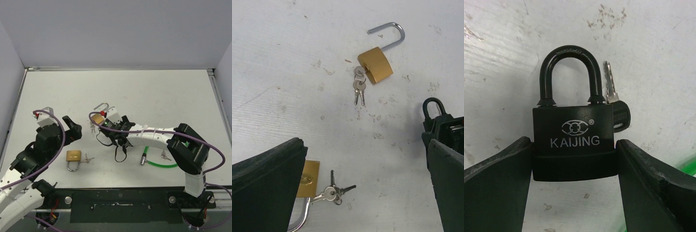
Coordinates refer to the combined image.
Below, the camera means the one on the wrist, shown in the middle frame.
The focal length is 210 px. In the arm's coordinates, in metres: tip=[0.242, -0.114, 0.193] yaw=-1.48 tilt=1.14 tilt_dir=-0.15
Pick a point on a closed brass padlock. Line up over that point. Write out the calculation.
Closed brass padlock: at (306, 178)
Going straight down, the gripper lands at: (312, 151)
Offset right in the picture ≈ -0.009 m
Offset up in the picture ≈ -0.038 m
Picture right, in the arm's axes = (cos(yaw), sin(yaw)) = (cos(-1.48), sin(-1.48)) = (0.091, -0.996)
Picture up, in the arm's axes = (-sin(yaw), cos(yaw)) = (0.996, 0.091)
Move = offset right × picture right + offset up × picture up = -0.009 × (0.091, -0.996) + (-0.038) × (0.996, 0.091) = (-0.039, 0.006) m
Target = tip + move = (0.242, -0.114) + (-0.039, 0.006) = (0.203, -0.108) m
Distance to move = √((-0.039)² + 0.006²) = 0.039 m
Lined up to begin with (within 0.02 m)? 0.039 ≥ 0.02, so no
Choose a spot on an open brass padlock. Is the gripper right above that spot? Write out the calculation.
Open brass padlock: at (377, 63)
Going straight down, the gripper lands at: (312, 151)
Offset right in the picture ≈ 0.097 m
Offset up in the picture ≈ 0.155 m
Picture right, in the arm's axes = (cos(yaw), sin(yaw)) = (cos(-1.48), sin(-1.48)) = (0.091, -0.996)
Picture up, in the arm's axes = (-sin(yaw), cos(yaw)) = (0.996, 0.091)
Move = offset right × picture right + offset up × picture up = 0.097 × (0.091, -0.996) + 0.155 × (0.996, 0.091) = (0.163, -0.083) m
Target = tip + move = (0.242, -0.114) + (0.163, -0.083) = (0.405, -0.197) m
Distance to move = √(0.163² + (-0.083)²) = 0.183 m
Lined up (within 0.02 m)? 0.183 ≥ 0.02, so no
